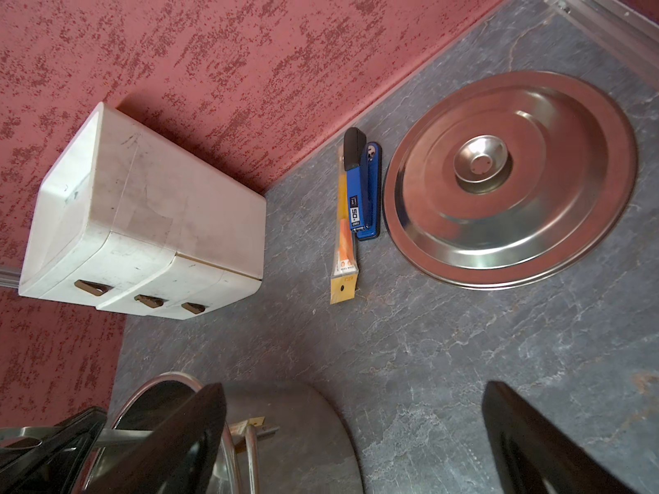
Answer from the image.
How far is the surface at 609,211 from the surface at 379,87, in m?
That's roughly 0.378 m.
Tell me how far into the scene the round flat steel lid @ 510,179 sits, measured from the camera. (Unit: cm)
The round flat steel lid @ 510,179 sits about 28.5 cm away.
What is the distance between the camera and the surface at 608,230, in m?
The surface at 608,230 sits about 0.232 m away.
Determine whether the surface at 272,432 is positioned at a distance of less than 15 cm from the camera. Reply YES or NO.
NO
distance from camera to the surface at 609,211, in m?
Close to 0.233 m.
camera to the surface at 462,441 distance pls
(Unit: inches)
Somewhere near 10.2 in.
